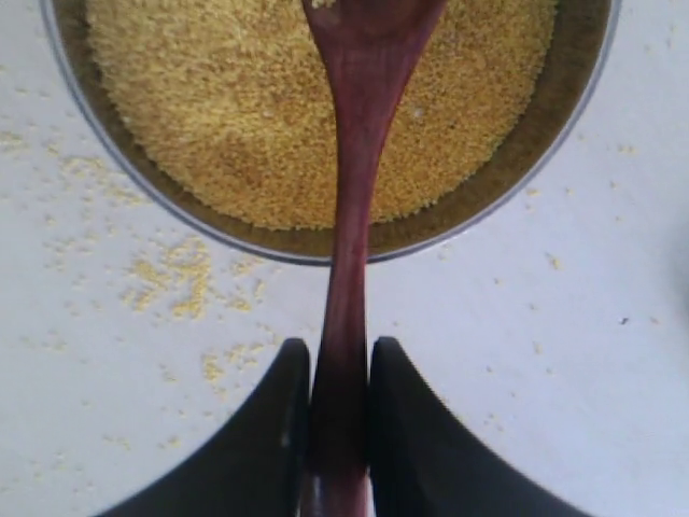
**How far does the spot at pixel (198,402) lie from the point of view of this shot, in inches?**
It's 8.7 in away.

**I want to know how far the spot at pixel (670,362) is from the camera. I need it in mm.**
Roughly 216 mm.

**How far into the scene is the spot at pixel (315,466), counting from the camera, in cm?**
The spot at pixel (315,466) sits about 10.0 cm away.

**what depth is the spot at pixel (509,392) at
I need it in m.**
Estimated at 0.219 m.

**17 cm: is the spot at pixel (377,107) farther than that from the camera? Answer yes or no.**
no

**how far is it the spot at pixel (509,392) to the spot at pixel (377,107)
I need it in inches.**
Just about 6.1 in.

